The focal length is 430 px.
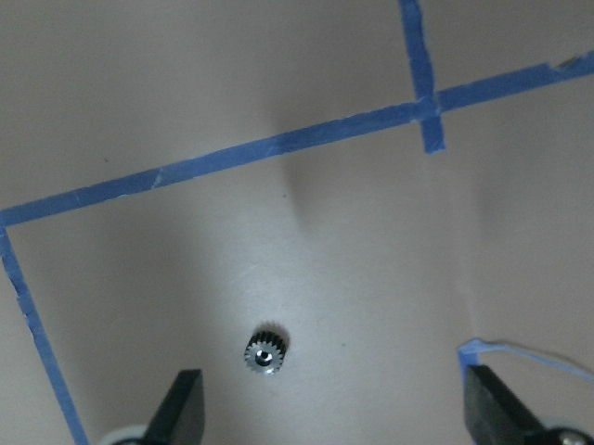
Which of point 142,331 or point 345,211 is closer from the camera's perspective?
point 345,211

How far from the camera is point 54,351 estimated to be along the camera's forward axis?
0.852 feet

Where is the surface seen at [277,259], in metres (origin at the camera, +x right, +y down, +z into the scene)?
(-0.012, 0.020, 0.230)

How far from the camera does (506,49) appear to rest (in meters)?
0.19

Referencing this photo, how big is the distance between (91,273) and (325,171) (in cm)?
14.4

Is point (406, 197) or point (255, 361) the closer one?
point (406, 197)

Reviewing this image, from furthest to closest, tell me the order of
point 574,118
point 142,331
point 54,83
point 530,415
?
point 142,331, point 54,83, point 574,118, point 530,415

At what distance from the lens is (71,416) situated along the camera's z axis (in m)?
0.27

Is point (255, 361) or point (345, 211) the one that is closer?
point (345, 211)

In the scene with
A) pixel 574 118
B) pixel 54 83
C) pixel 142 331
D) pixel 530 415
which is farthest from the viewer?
pixel 142 331

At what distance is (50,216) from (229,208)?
0.10 m

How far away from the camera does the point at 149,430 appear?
11.1 centimetres

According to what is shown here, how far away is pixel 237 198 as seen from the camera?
224mm

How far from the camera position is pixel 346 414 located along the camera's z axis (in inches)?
9.74

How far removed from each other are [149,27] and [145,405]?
0.701ft

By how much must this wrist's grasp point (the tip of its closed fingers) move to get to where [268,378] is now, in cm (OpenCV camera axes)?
(-2.9, 3.2, 8.8)

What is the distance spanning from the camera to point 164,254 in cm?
23.6

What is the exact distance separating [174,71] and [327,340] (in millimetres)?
161

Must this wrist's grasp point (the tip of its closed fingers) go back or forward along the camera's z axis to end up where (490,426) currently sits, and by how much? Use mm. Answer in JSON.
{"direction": "back", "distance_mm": 35}

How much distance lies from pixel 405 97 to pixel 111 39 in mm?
146

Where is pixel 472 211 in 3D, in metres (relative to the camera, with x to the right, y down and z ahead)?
(0.086, -0.005, 0.213)

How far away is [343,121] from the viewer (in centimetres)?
20.9

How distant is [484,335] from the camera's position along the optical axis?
0.746 ft

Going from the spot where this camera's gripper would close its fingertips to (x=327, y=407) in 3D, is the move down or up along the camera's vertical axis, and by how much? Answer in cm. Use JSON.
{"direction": "down", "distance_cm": 4.9}

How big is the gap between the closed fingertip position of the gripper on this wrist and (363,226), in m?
0.09

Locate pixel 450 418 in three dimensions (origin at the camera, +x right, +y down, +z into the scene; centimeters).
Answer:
(8.5, 11.0, 24.1)

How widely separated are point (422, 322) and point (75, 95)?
0.22 m
